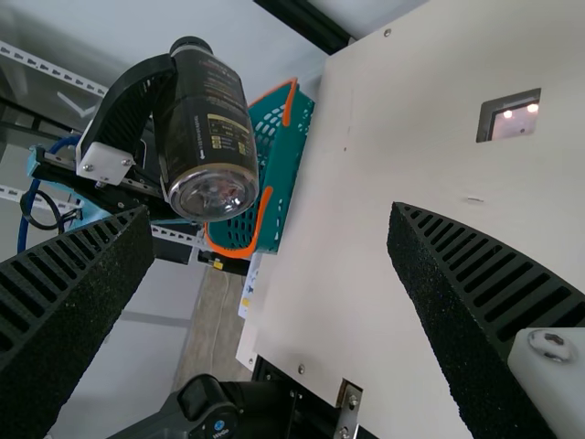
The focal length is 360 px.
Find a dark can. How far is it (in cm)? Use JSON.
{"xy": [206, 146], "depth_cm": 23.4}
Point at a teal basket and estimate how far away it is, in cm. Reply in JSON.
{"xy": [285, 113], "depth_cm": 69.1}
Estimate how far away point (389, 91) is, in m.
0.553
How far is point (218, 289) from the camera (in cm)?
252.8
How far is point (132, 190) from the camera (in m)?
0.338
